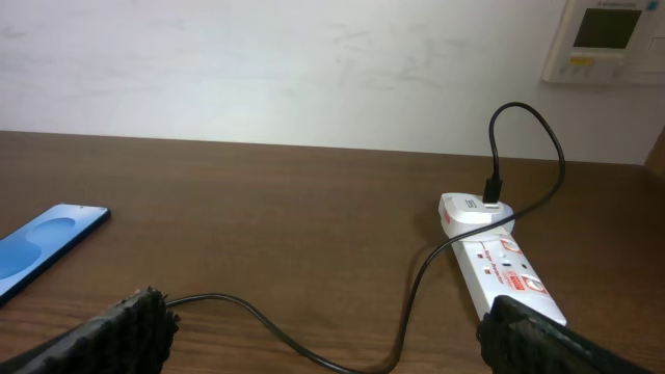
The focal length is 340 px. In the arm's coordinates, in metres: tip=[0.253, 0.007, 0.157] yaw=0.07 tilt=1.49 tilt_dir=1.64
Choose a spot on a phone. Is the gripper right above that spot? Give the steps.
Phone: pixel (33, 247)
Where the gripper would land: below the image
Error right in the image ~ -0.306 m
Error up in the image ~ 0.206 m
Image right, in the arm's axes = (cos(yaw), sin(yaw)) = (cos(0.07), sin(0.07)) = (0.998, 0.070)
Image up, in the arm's axes = (-sin(yaw), cos(yaw)) = (-0.070, 0.998)
Move = error right * image right + error up * image up = -0.306 * (0.998, 0.070) + 0.206 * (-0.070, 0.998) = (-0.320, 0.184) m
Goal = tip + move = (0.253, 0.007) + (-0.320, 0.184) = (-0.067, 0.191) m
Distance to move = sqrt((-0.320)**2 + 0.184**2) = 0.369 m
Lined up (within 0.02 m)? 0.369 >= 0.02, so no
